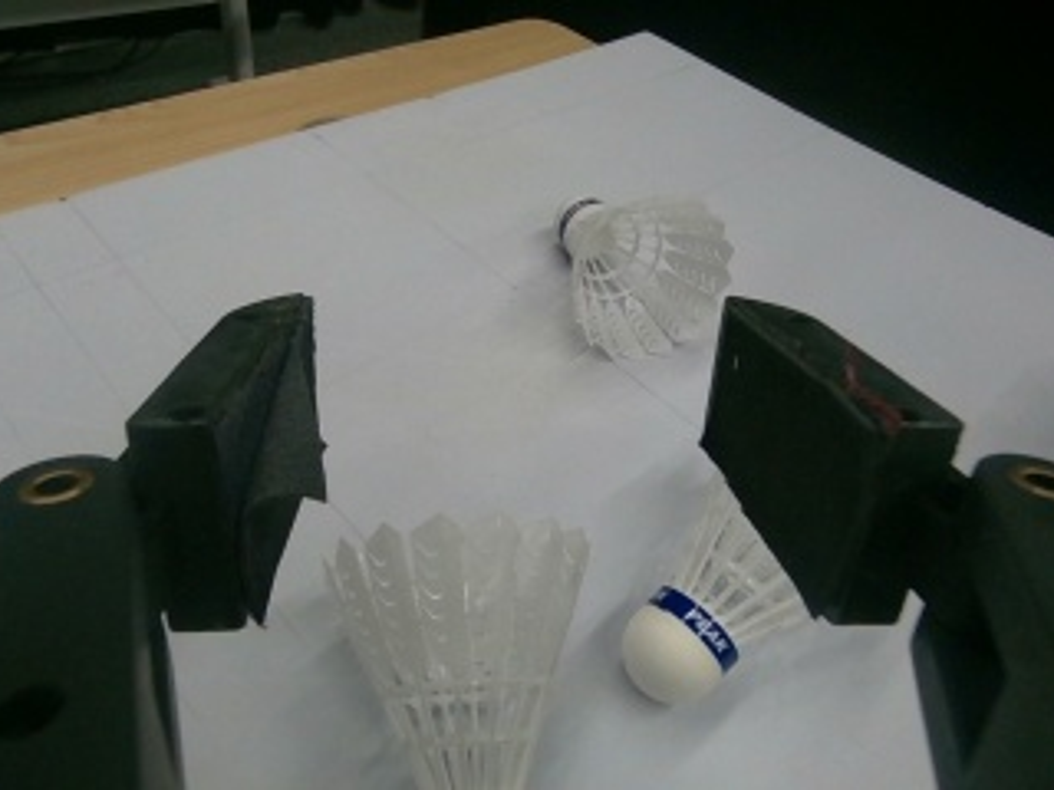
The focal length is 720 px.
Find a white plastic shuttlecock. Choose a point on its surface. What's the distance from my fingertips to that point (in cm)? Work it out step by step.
Where the fingertips would meet: at (510, 364), depth ≈ 10.8 cm
White plastic shuttlecock: at (650, 251), depth ≈ 27.9 cm
Ahead = object depth - fingertip depth = 27.9 - 10.8 = 17.1 cm
Right of the fingertips ≈ 6.2 cm
Down from the fingertips ≈ -5.2 cm
Straight-line distance = sqrt(ahead^2 + right^2 + down^2) = sqrt(17.1^2 + 6.2^2 + (-5.2)^2) = 18.9 cm
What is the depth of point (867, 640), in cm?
20.7
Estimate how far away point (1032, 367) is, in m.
0.30
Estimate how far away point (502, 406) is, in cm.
25.0
